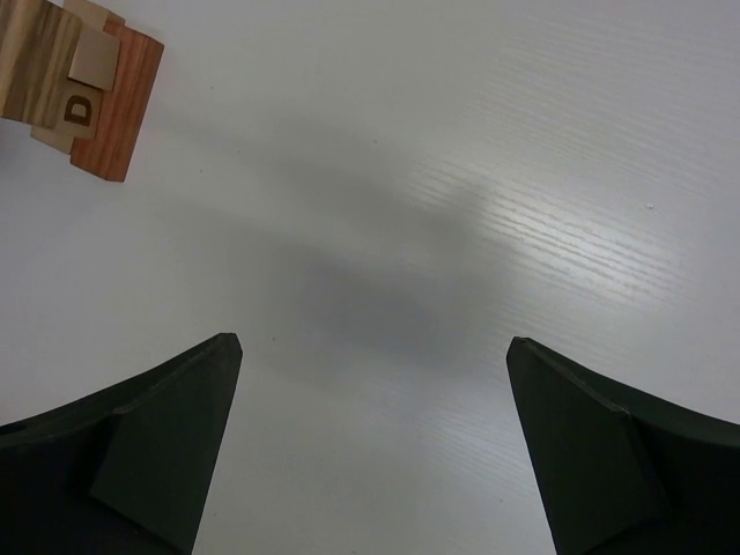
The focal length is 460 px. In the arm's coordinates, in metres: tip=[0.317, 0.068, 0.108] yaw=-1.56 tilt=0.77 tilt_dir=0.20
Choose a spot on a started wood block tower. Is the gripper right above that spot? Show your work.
Started wood block tower: at (78, 69)
Spot straight below the gripper: (409, 298)
Offset right in the image ~ -0.175 m
Offset up in the image ~ 0.128 m
Image right, in the arm's axes = (cos(yaw), sin(yaw)) = (cos(-1.56), sin(-1.56)) = (0.011, -1.000)
Image up, in the arm's axes = (-sin(yaw), cos(yaw)) = (1.000, 0.011)
Move = offset right * image right + offset up * image up = -0.175 * (0.011, -1.000) + 0.128 * (1.000, 0.011) = (0.126, 0.176) m
Goal = tip + move = (0.317, 0.068) + (0.126, 0.176) = (0.443, 0.244) m
Distance to move = sqrt(0.126**2 + 0.176**2) = 0.216 m
Lined up (within 0.02 m)? 0.216 >= 0.02, so no
